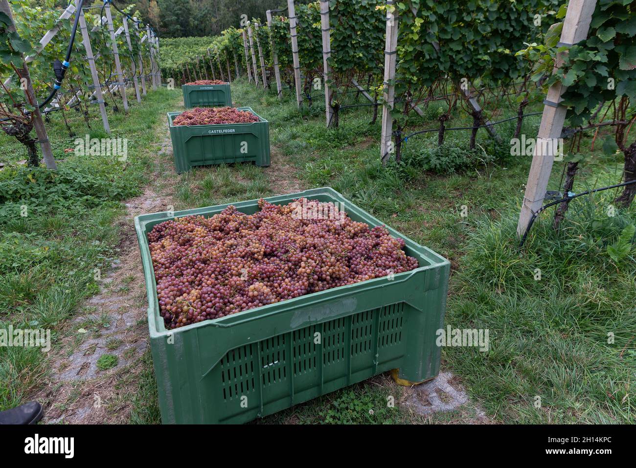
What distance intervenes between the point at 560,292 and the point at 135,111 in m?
12.4

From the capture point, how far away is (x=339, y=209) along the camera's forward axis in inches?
129

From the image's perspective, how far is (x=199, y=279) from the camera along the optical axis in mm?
2295

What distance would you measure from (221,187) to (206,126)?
115 centimetres

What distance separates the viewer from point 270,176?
670 cm

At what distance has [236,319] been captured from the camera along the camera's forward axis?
1.84 metres

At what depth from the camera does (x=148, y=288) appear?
207 centimetres

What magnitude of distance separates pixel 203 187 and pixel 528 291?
14.4 feet

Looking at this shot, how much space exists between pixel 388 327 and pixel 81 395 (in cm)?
193

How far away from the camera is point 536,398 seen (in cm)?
242

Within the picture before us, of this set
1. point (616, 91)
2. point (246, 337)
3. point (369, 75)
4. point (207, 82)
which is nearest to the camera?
point (246, 337)

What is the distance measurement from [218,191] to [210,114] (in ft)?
6.46

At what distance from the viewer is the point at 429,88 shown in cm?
628

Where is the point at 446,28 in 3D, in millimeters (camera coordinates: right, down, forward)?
(1751, -2791, 5566)

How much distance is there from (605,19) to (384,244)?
2.37 m

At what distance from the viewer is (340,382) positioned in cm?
234

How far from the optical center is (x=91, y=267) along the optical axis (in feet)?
12.8

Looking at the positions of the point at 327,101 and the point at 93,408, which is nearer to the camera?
the point at 93,408

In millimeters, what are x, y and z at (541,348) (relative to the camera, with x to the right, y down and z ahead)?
(1503, 774, 2758)

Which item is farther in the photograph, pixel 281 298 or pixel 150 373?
pixel 150 373

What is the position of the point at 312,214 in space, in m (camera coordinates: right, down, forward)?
(-0.04, -0.14, 3.09)

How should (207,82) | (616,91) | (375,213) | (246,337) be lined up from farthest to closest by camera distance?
(207,82)
(375,213)
(616,91)
(246,337)

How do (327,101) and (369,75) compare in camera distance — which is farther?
(369,75)
